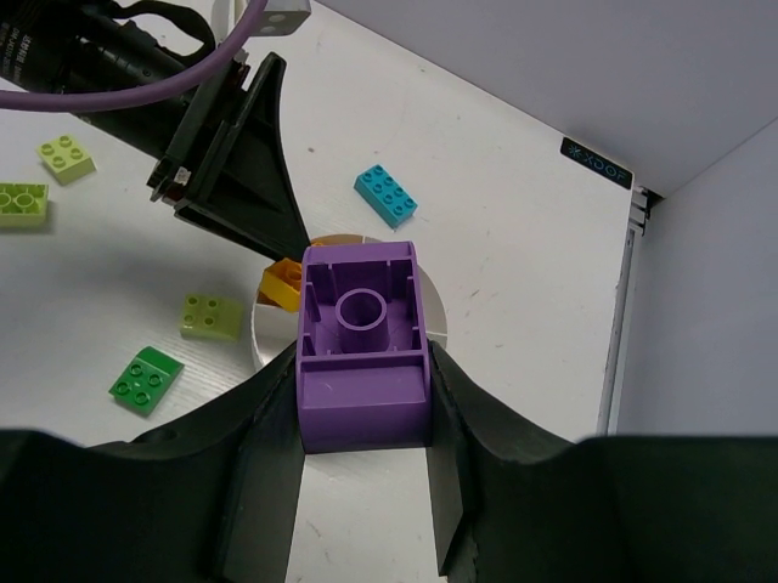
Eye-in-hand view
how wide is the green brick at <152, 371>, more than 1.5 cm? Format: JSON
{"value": true}
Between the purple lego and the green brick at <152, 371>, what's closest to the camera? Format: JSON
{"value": "purple lego"}
